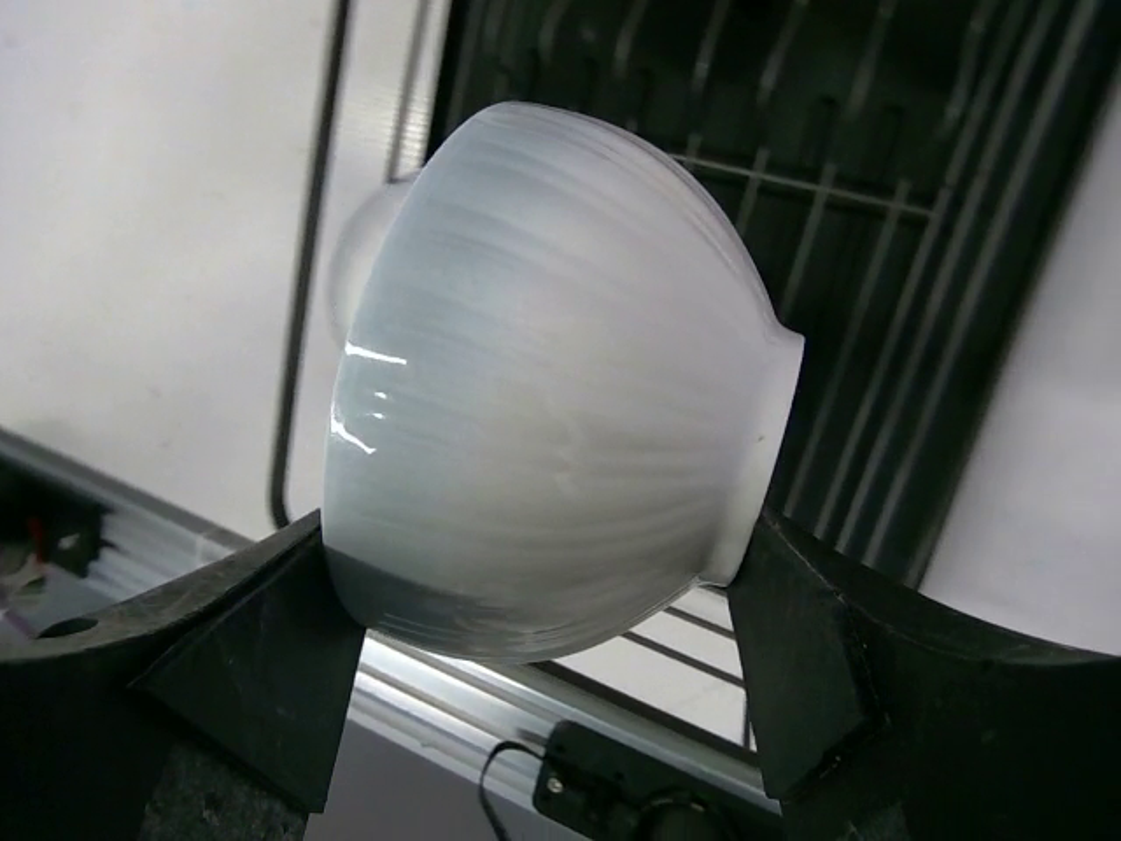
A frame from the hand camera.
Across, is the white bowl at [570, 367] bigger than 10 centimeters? no
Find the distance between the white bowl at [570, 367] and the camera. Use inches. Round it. 4 inches
